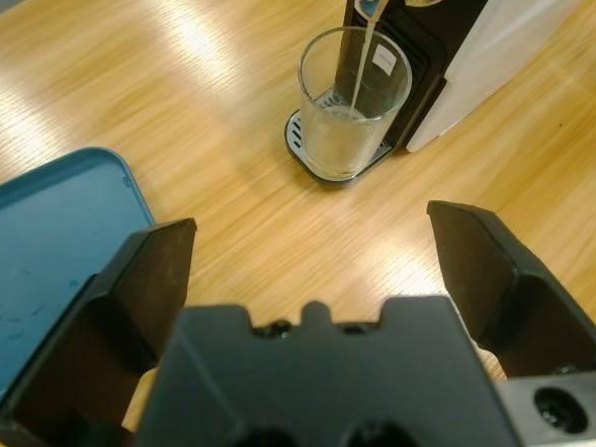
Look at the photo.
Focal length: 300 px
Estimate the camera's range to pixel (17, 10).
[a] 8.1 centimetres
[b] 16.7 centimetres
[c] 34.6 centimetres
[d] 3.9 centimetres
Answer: [c] 34.6 centimetres
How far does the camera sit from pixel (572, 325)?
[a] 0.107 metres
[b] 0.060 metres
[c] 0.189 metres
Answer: [b] 0.060 metres
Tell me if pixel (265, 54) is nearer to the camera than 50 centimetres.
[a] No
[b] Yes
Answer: [b] Yes
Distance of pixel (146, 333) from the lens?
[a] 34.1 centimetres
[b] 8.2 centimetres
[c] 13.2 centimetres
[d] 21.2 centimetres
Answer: [b] 8.2 centimetres
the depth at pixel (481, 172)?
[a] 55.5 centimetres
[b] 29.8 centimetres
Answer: [b] 29.8 centimetres
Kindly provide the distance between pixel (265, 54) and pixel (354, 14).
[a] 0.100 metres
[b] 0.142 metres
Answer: [b] 0.142 metres
